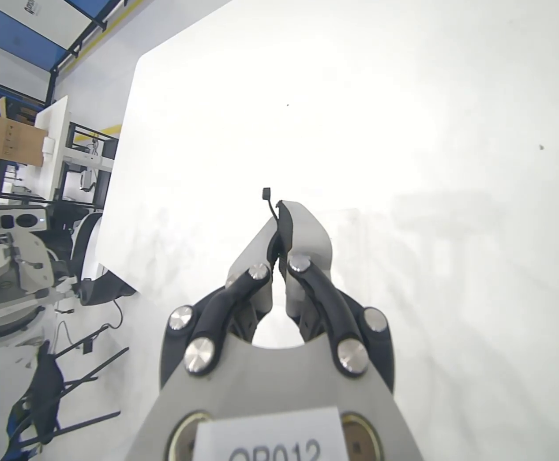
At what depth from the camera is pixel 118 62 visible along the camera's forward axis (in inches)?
78.17

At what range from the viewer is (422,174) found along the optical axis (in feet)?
0.59

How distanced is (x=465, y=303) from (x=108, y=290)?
1.90 meters

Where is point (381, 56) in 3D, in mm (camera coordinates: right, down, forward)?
(111, -188, 202)

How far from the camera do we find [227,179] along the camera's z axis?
31.6 cm

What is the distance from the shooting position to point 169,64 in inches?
16.75

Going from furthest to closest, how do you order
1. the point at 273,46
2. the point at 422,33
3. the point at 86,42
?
the point at 86,42
the point at 273,46
the point at 422,33

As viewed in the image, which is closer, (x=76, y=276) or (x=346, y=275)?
(x=346, y=275)

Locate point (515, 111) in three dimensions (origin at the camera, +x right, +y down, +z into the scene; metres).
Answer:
(0.190, -0.096, 0.149)

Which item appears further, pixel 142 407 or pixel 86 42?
pixel 86 42

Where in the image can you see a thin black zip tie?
(267, 197)

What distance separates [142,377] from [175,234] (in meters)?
1.88

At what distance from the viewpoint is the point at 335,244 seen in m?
0.22

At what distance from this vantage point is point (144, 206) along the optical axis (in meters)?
0.45

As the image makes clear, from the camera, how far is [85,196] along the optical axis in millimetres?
2110

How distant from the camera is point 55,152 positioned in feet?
3.64

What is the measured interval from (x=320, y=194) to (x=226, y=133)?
19.9 centimetres

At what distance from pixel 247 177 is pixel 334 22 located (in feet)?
0.72
